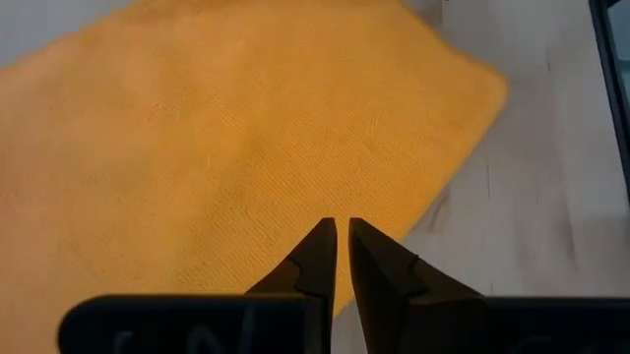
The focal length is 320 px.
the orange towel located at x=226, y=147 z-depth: 16.5 centimetres.
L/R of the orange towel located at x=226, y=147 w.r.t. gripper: Left.
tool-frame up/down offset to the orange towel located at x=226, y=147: 1.5 centimetres up.
